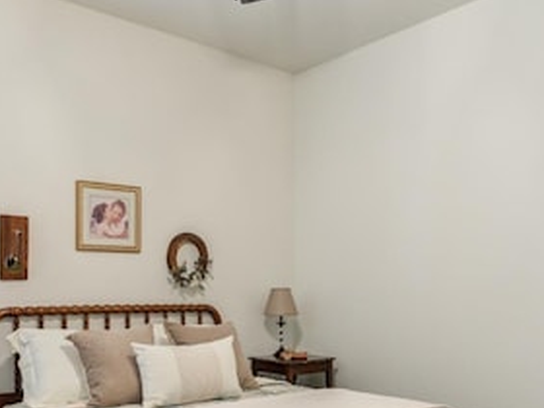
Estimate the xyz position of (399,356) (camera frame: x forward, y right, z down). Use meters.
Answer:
(3.91, 0.83, 0.99)

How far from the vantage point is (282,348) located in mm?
4487

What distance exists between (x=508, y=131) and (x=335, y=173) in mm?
1345

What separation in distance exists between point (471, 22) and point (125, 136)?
219 cm

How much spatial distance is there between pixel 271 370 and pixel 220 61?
220 centimetres

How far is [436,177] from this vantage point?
3.84 m

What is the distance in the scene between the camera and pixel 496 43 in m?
3.62

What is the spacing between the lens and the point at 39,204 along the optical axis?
3.55 metres

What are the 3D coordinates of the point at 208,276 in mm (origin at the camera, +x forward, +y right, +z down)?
(4280, -441, 517)

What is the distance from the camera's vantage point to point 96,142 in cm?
381

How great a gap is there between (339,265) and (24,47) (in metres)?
2.43

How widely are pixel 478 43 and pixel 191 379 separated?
2515 millimetres

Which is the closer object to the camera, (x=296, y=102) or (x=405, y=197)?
(x=405, y=197)

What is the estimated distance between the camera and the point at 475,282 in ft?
11.6

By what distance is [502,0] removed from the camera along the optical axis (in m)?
3.61

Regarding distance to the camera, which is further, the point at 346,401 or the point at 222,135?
the point at 222,135

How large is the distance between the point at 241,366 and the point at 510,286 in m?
1.57

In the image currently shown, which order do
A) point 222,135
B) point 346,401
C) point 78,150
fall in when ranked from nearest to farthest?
1. point 346,401
2. point 78,150
3. point 222,135

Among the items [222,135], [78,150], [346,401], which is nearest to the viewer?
[346,401]

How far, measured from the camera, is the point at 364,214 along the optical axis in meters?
4.26

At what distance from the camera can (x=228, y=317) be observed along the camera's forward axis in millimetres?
4354

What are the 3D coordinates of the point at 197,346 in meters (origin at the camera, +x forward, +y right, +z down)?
(3.21, -0.40, 0.76)

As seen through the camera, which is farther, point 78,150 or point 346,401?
point 78,150
